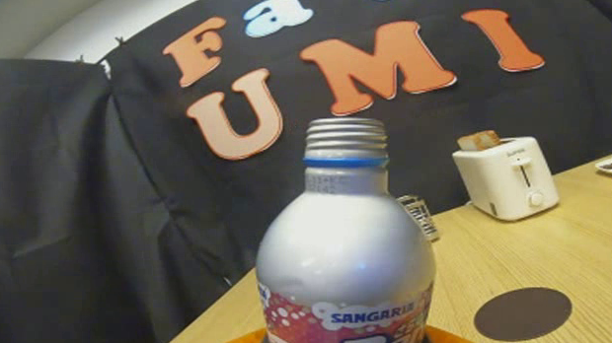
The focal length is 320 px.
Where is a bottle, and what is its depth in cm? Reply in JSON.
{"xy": [346, 265], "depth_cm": 9.3}
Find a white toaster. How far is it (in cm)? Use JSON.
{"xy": [504, 171], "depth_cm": 48.6}
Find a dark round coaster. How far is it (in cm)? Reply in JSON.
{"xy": [521, 314], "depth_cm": 26.7}
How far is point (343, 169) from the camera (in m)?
0.101
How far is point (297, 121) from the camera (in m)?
0.909
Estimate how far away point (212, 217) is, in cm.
107.6
